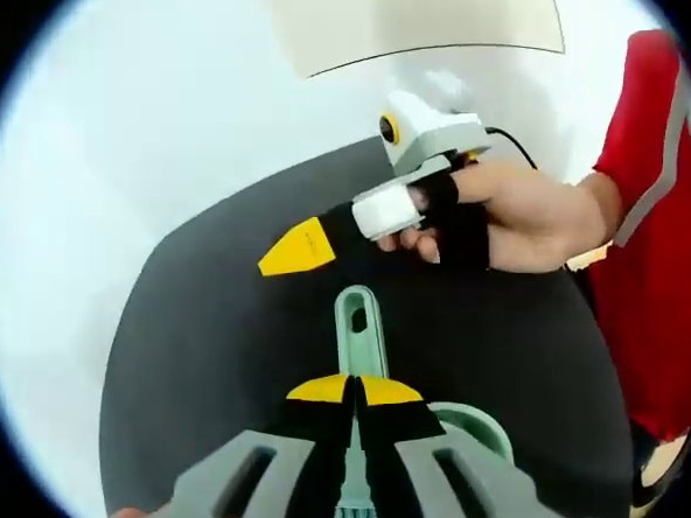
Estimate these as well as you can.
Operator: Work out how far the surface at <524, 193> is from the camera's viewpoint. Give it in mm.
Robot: 118 millimetres
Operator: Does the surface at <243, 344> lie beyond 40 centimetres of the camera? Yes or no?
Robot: no
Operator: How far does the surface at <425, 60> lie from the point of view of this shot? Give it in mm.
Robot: 318 millimetres
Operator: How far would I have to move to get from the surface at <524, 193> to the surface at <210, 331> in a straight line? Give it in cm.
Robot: 31.2 centimetres
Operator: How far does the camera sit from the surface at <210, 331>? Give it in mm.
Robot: 239 millimetres
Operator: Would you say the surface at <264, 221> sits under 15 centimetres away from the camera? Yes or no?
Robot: no
